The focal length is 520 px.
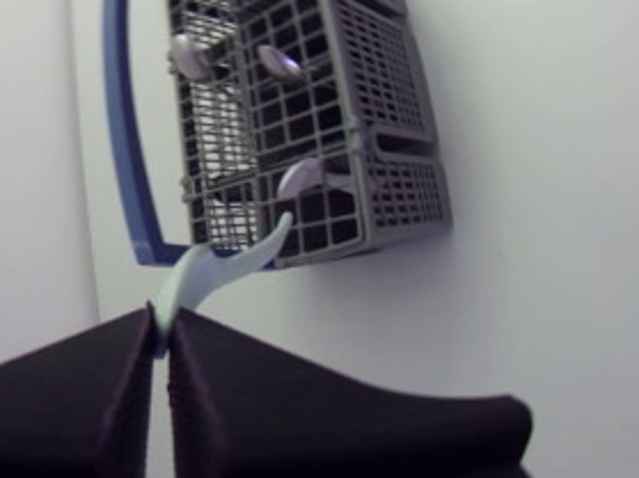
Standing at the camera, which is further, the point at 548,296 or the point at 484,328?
the point at 484,328

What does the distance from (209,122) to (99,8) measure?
47.5 cm

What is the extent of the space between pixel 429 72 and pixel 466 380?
222mm

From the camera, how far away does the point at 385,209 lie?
11.80 inches

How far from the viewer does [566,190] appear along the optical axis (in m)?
0.313

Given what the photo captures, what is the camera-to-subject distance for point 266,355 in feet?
0.243

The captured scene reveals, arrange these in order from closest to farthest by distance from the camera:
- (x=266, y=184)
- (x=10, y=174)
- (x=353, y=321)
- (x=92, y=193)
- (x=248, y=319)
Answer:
(x=266, y=184) < (x=353, y=321) < (x=248, y=319) < (x=10, y=174) < (x=92, y=193)

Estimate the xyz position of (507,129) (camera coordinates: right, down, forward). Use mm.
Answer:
(132, -69, 335)

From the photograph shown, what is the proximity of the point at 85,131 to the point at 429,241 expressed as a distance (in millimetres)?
547

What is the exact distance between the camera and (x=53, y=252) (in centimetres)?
65.9

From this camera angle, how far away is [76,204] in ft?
2.298

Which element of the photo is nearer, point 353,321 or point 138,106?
point 353,321

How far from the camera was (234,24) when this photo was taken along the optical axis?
0.321 m

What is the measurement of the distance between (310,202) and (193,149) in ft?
0.381

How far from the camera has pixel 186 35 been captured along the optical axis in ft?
1.074

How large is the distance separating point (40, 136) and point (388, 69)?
56.6 centimetres

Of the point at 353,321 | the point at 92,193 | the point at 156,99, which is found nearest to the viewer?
the point at 353,321

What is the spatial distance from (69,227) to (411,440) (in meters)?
0.738

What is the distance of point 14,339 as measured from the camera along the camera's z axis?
1.943 ft

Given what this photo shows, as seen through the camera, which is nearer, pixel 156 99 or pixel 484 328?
pixel 484 328

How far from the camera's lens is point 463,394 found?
36.2 cm

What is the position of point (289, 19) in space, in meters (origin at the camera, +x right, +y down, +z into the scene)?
(-0.013, -0.135, 0.302)

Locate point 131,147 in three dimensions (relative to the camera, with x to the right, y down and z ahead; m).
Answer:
(-0.093, -0.046, 0.243)
